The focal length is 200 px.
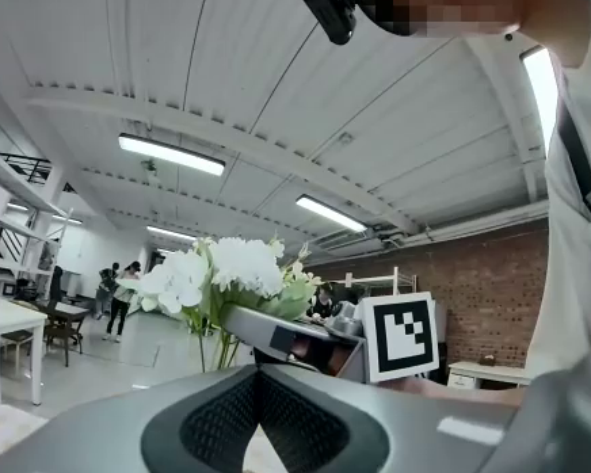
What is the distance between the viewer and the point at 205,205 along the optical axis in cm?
383.6

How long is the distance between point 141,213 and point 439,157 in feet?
19.426

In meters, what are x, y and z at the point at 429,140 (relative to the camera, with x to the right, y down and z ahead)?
(1.404, -1.023, 1.959)

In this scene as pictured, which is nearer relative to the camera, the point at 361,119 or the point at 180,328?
the point at 361,119

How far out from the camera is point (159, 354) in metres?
2.704

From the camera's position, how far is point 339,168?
2.642 m

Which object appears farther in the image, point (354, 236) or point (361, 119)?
point (354, 236)

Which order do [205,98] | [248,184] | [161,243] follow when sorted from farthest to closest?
[161,243]
[248,184]
[205,98]

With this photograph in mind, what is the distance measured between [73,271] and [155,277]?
22.384ft

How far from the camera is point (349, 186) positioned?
282.5 centimetres

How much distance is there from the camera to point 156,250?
465.7 centimetres

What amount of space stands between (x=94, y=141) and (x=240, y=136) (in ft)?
7.398

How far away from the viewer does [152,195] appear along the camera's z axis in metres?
3.519

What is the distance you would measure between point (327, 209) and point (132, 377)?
3392mm

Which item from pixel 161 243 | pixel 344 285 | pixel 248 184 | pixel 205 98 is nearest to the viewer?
pixel 205 98

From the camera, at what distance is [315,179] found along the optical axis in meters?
2.530

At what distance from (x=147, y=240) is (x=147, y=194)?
1.819m

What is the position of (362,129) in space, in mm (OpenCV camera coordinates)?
(694, -1088, 2006)

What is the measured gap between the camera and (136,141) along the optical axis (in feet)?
5.474

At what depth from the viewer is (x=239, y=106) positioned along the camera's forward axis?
5.971 feet

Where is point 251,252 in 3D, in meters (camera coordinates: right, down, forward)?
(-0.042, 0.015, 0.193)

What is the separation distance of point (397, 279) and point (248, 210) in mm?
2978

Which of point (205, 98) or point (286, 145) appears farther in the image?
point (286, 145)
